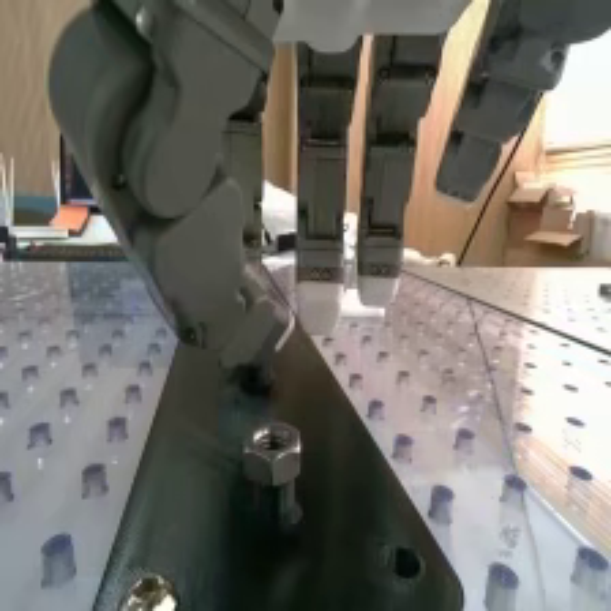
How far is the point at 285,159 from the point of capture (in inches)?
110.16

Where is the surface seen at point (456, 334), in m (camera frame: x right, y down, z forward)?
(0.098, 0.015, 0.248)

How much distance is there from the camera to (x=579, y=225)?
2.767 metres

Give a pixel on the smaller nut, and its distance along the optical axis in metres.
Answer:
(274, 456), 0.080 metres

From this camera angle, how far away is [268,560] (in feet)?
0.251

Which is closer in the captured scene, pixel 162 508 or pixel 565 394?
pixel 162 508

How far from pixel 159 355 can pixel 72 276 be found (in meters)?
0.240

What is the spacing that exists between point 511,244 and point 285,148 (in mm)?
2005

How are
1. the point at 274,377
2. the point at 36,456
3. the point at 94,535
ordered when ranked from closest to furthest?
the point at 94,535, the point at 36,456, the point at 274,377

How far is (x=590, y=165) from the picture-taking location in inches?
111.04

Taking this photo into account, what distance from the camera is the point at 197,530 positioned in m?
0.082

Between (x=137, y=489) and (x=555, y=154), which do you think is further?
(x=555, y=154)

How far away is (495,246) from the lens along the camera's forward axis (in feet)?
10.558

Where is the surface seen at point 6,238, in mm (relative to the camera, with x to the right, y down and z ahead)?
(-798, -131, 977)

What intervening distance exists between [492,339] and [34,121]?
9.999ft

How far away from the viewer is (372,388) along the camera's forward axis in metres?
0.169

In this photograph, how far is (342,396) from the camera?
0.142m

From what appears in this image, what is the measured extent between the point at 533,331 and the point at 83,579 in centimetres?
27.5
